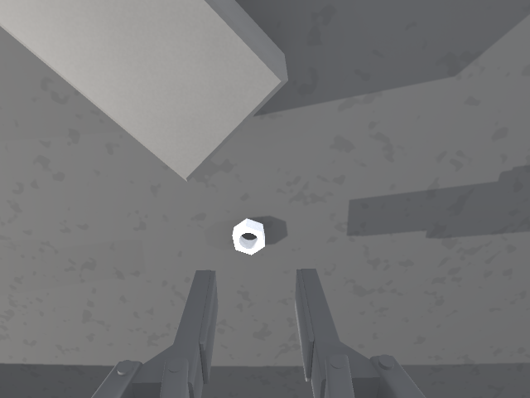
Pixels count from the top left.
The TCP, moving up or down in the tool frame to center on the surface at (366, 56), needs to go 92 mm up.
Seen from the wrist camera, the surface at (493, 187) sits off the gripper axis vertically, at 30 mm up.
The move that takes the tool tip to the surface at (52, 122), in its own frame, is 98 mm left, 62 mm up and 50 mm forward.
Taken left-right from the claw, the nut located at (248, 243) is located 4 mm left.
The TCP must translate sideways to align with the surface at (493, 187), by 121 mm right.
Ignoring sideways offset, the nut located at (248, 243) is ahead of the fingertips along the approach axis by 43 mm.
